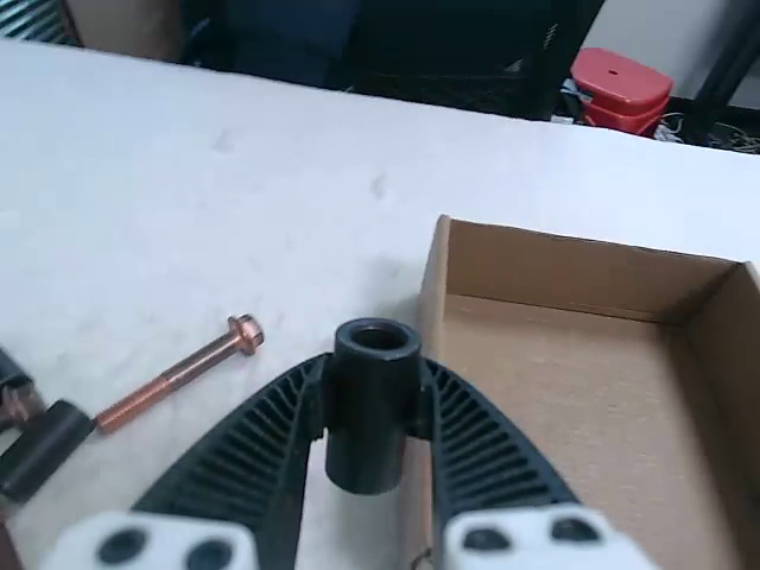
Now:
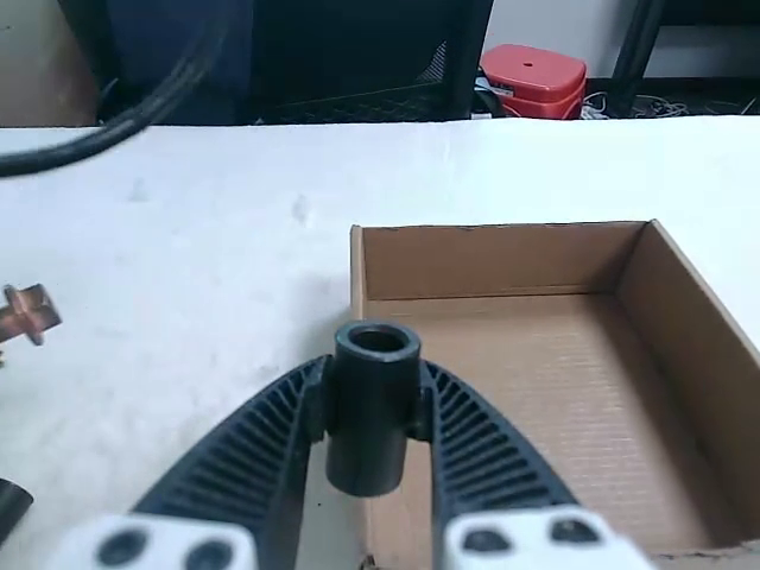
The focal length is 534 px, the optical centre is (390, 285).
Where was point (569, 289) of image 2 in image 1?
[642, 315]
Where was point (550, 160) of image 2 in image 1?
[637, 180]
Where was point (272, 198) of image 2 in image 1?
[354, 170]
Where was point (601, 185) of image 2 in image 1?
[686, 215]
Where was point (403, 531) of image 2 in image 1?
hidden
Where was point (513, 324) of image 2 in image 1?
[578, 340]
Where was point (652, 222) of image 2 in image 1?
[745, 264]
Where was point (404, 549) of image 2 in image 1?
hidden
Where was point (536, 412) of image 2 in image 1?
[590, 432]
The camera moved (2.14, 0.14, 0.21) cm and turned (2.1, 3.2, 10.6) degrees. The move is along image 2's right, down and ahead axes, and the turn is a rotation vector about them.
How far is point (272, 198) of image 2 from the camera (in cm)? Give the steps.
Same point in image 1: (354, 170)
Lens distortion: small
Corrected for the turn = (354, 170) rotated by (-2.1, -3.2, -10.6) degrees = (306, 201)
Disparity in x = 306 - 272 = 34 px
Pixels from centre = 306 - 390 = -84 px
Depth = (focal length * move right - pixels from centre * move ahead) / disparity = (534 * 2.14 - (-84) * 0.21) / 34 = (1142.76 - (-17.64)) / 34 = 1160.4 / 34 = 34.1 cm
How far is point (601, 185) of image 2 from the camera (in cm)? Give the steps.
Same point in image 1: (686, 215)
Lens distortion: small
Corrected for the turn = (686, 215) rotated by (-2.1, -3.2, -10.6) degrees = (631, 188)
Disparity in x = 631 - 601 = 30 px
Pixels from centre = 631 - 390 = 241 px
Depth = (focal length * move right - pixels from centre * move ahead) / disparity = (534 * 2.14 - 241 * 0.21) / 30 = (1142.76 - 50.61) / 30 = 1092.15 / 30 = 36.4 cm
